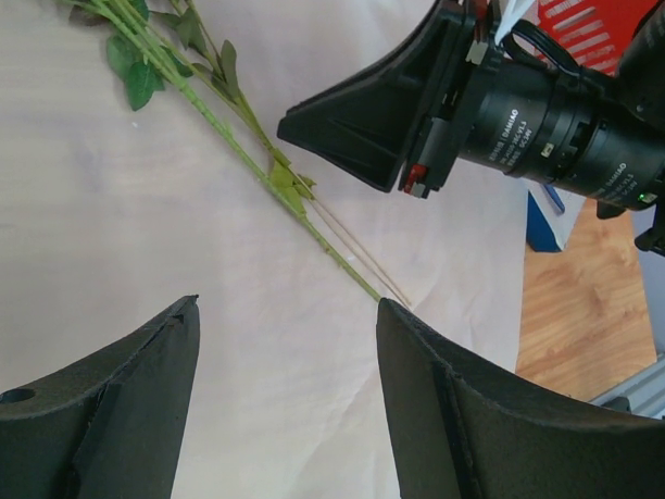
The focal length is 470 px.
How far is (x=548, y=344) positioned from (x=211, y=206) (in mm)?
434

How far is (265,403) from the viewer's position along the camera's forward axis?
0.32m

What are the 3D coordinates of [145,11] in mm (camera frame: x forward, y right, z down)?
(283, -118, -149)

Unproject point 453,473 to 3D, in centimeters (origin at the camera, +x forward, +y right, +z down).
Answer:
(8.1, 2.0, 3.8)

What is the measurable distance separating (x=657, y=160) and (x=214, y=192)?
0.25m

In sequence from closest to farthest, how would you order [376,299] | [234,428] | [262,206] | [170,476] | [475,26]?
[170,476]
[475,26]
[234,428]
[262,206]
[376,299]

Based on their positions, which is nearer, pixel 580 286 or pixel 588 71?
pixel 588 71

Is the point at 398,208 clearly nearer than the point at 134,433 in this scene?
No

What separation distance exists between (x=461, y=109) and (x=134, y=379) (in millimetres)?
199

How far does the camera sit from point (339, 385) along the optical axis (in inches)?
14.28

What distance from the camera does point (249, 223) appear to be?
0.33 meters

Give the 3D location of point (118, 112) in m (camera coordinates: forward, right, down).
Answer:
(0.280, -0.133, -0.085)

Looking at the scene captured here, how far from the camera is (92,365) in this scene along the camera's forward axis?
0.09 meters

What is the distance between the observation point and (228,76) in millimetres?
323

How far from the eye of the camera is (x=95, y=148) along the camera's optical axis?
0.27 metres

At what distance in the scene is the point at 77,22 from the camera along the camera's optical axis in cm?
27.1

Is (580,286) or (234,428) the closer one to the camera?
(234,428)

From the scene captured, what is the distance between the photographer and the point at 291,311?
1.127ft

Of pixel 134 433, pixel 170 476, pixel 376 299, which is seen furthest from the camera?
pixel 376 299

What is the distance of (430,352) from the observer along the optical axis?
0.330ft

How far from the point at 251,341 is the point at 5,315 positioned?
14.8 centimetres

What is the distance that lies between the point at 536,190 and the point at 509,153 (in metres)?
0.30

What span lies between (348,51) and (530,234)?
29.4 centimetres
